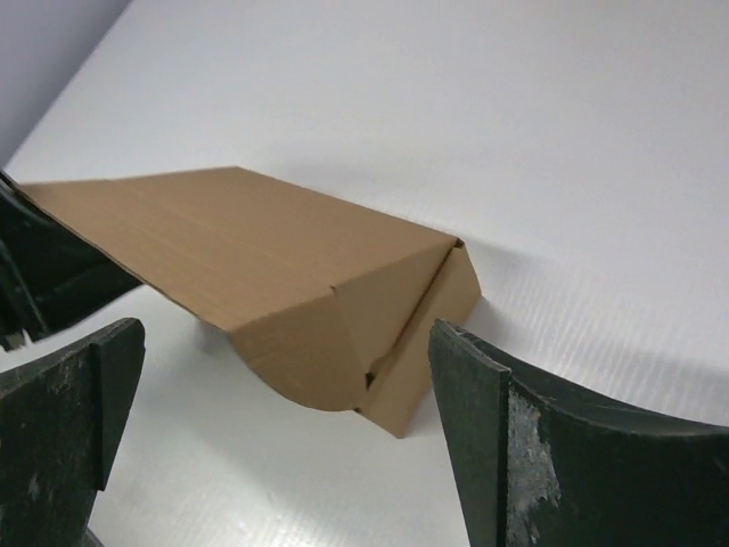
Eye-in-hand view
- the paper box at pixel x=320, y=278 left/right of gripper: right
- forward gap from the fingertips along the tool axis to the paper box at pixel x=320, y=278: 3.0 centimetres
